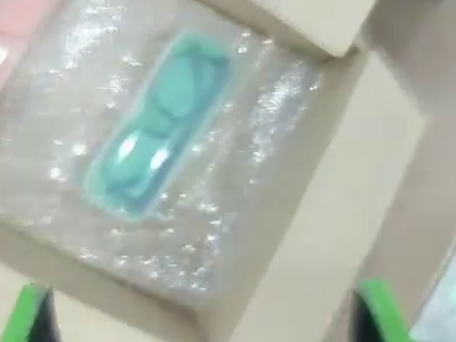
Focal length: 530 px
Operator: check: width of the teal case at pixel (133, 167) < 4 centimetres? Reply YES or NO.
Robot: NO.
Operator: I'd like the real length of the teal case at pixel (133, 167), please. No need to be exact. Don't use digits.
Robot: Seventeen centimetres.
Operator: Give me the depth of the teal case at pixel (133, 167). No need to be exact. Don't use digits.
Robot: Forty-four centimetres.
